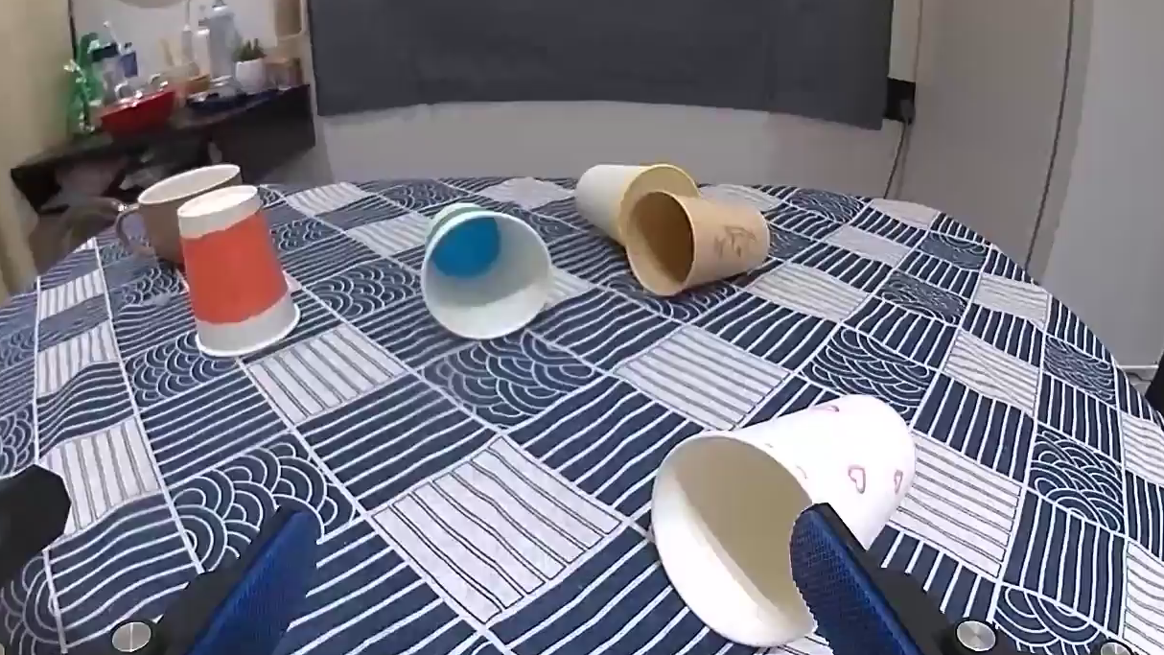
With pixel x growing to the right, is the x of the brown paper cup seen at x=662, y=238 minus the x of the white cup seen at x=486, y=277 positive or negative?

Positive

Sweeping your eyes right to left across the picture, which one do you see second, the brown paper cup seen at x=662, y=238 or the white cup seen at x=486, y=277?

The white cup

